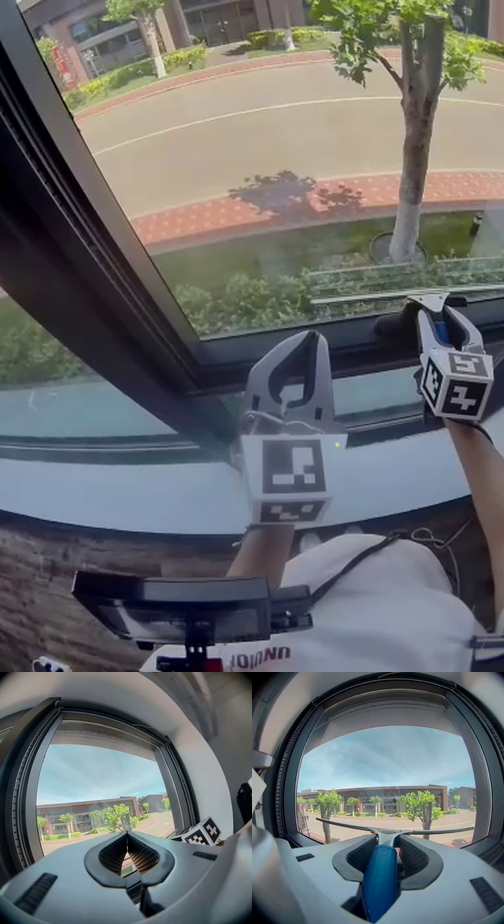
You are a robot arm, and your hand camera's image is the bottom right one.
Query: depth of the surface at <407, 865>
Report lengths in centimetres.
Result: 7.0 centimetres
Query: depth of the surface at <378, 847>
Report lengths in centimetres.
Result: 8.4 centimetres
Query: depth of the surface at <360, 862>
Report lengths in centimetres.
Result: 6.5 centimetres
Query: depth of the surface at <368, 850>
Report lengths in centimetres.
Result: 8.1 centimetres
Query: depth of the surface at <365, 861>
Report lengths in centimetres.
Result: 7.6 centimetres
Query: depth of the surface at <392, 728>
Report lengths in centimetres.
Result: 106.0 centimetres
